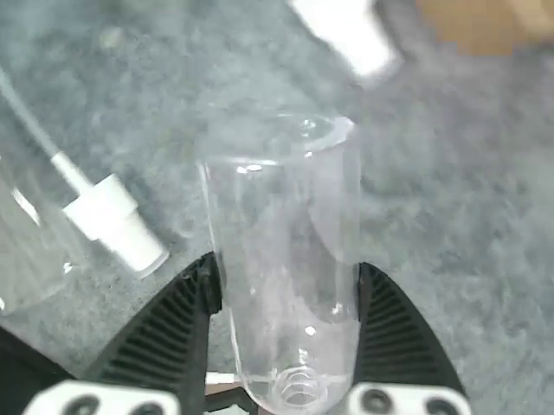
In this photo, of point column 490, row 28 and point column 121, row 215, the more distant one is point column 121, row 215.
The segment joining point column 71, row 274 and point column 490, row 28 has a length of 19.2 centimetres.
Looking through the camera, point column 537, row 66 is about 15.0 centimetres away.
Point column 71, row 274 sits 17.9 centimetres from the camera.
